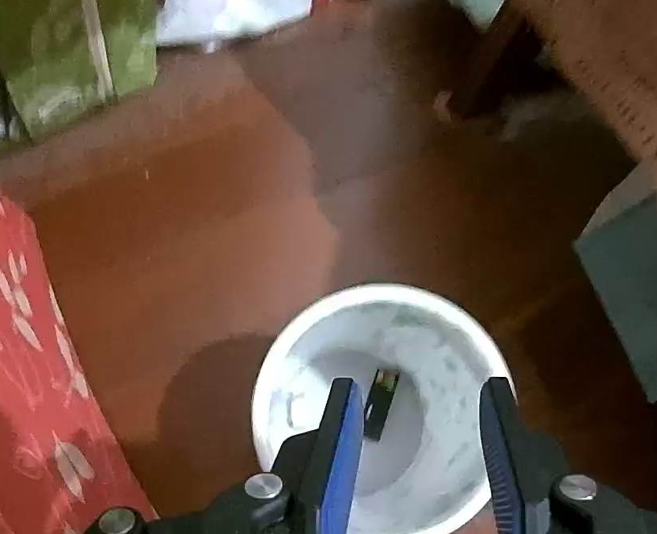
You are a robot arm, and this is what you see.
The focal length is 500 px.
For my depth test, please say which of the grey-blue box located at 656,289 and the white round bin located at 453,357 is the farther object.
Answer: grey-blue box
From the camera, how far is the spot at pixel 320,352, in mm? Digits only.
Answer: 484
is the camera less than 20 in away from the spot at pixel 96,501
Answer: yes
